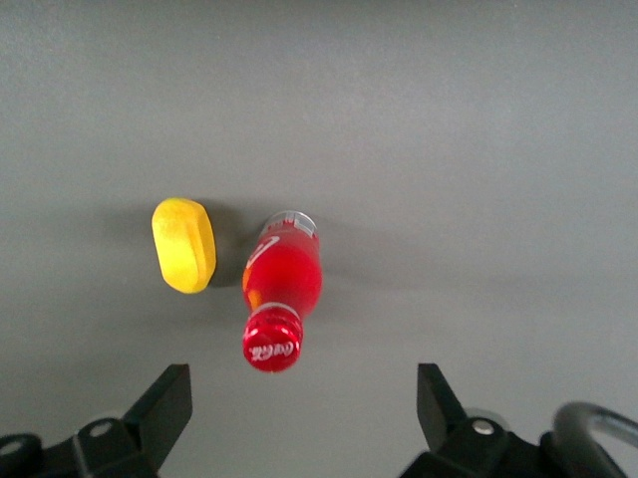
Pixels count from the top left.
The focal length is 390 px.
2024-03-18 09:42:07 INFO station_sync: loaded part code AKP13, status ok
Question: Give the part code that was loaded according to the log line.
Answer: The part code loaded was AKP13.

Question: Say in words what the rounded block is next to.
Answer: The rounded block is next to a bottle lying on the grey surface.

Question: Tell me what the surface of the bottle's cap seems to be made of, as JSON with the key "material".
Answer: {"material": "plastic"}

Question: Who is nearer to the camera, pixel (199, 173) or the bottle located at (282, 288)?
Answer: Looks like the bottle located at (282, 288).

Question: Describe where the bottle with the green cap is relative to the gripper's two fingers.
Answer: The bottle's cap is red, not green, and the bottle lies ahead of the gap between the two fingers.

